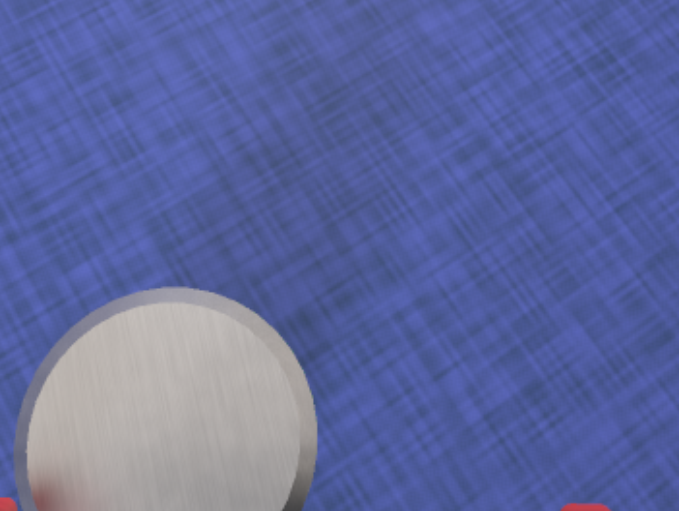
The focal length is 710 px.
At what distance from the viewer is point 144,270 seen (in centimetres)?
28.3

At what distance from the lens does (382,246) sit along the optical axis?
0.294 metres

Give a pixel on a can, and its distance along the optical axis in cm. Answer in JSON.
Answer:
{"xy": [165, 448], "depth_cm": 15.6}

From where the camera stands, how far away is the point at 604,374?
0.964 ft

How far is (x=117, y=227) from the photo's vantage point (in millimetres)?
285

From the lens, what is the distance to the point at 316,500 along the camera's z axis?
10.79 inches
